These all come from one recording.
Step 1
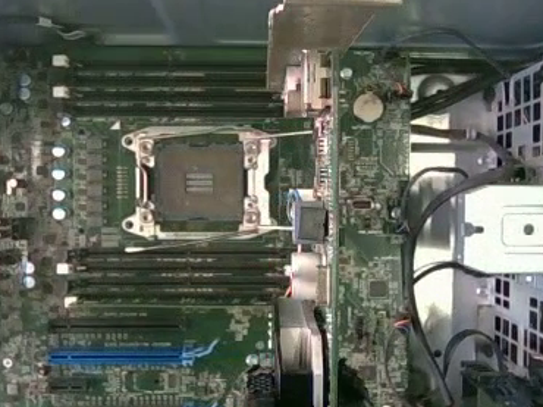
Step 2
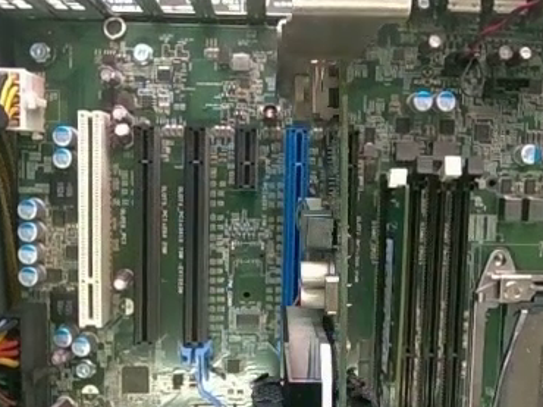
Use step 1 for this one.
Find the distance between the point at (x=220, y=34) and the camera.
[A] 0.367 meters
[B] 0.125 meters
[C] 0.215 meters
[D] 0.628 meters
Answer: [A]
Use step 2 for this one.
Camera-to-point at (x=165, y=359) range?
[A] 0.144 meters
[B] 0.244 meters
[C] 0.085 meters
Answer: [B]
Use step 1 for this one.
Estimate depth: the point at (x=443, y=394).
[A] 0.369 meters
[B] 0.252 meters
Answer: [A]
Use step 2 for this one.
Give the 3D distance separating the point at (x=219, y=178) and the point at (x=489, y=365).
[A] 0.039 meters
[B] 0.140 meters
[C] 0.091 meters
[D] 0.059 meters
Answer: [B]
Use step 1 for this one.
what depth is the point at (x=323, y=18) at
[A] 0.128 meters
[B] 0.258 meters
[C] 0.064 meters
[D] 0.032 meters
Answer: [A]
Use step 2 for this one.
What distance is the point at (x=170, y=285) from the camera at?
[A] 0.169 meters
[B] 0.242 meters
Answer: [B]
